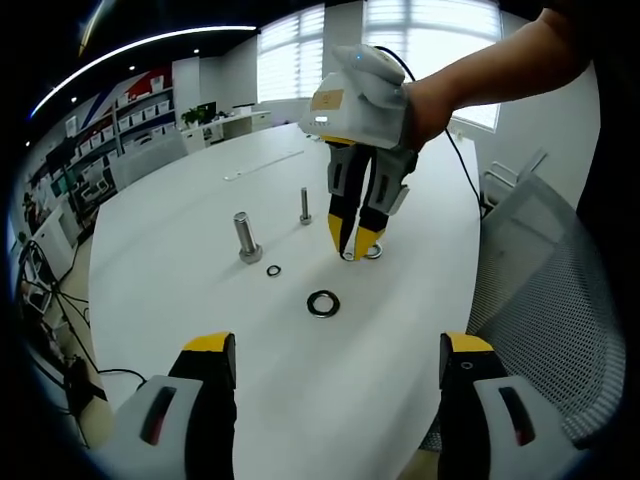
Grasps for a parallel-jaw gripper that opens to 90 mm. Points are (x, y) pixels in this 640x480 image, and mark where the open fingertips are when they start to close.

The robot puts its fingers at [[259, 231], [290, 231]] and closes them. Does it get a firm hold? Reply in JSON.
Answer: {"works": false, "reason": "misses"}

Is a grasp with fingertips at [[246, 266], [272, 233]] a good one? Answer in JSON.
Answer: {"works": false, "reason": "misses"}

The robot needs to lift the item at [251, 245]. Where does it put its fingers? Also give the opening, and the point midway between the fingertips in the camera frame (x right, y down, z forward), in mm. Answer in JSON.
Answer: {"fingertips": [[231, 236], [260, 236]], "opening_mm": 42, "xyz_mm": [-108, -11, 260]}

